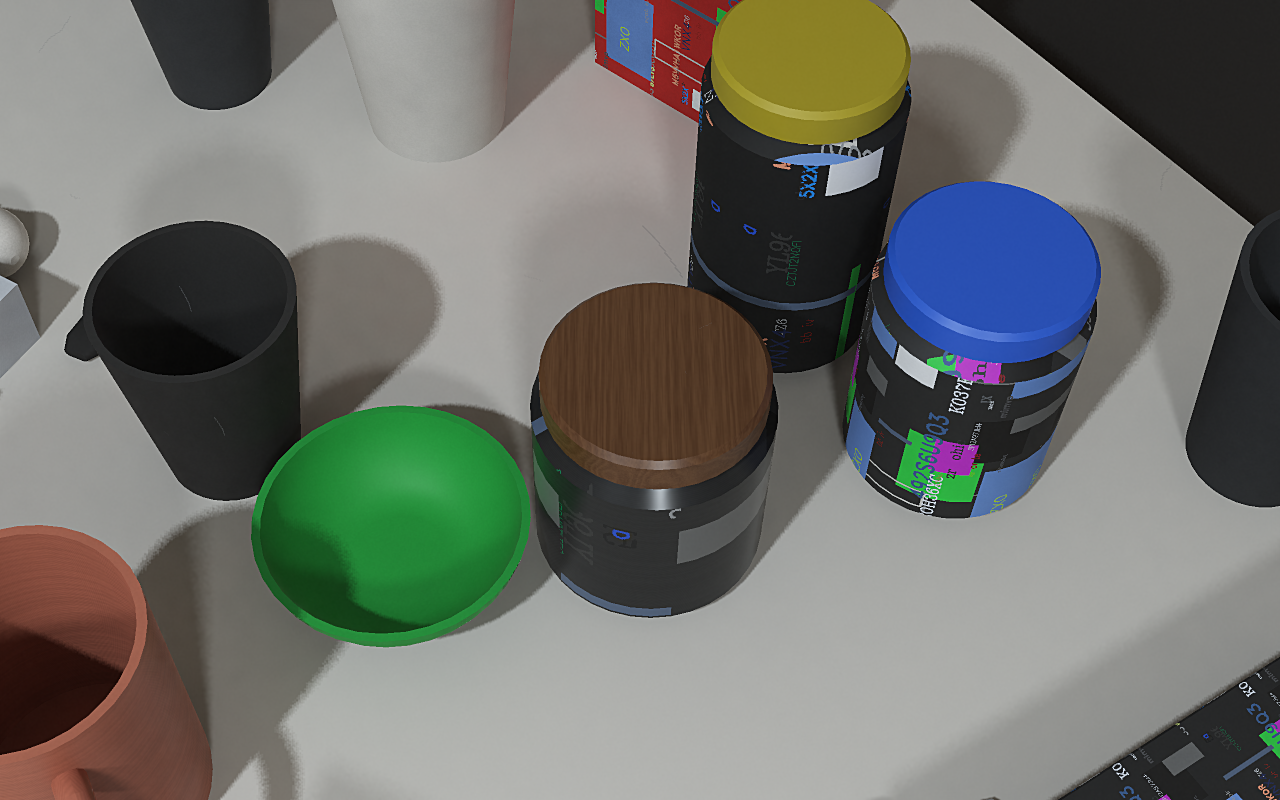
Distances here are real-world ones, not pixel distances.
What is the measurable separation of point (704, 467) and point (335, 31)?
1.153 ft

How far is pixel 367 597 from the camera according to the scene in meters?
0.591

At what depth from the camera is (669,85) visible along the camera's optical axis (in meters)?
0.735

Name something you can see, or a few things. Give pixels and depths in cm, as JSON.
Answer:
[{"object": "cup", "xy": [201, 326], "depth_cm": 61.5}]

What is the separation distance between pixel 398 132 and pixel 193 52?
3.62 inches

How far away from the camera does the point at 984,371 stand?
0.546 metres

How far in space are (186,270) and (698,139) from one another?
0.188 meters

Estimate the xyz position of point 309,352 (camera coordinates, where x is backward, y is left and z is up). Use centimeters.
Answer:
(-66.0, 13.0, 1.9)

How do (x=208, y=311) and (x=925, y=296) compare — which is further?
(x=208, y=311)

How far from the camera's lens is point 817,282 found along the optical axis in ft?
1.998

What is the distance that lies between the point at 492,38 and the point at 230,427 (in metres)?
0.202

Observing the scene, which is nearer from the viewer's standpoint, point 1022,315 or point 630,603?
point 1022,315

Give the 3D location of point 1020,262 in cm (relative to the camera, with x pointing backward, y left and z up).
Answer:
(-55.2, -12.5, 4.5)

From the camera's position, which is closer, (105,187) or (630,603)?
(630,603)

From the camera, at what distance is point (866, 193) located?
58.0 cm

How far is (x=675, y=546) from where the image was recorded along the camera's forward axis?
54.9cm

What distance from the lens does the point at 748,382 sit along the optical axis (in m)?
0.536

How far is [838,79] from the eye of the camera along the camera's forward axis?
55.5cm
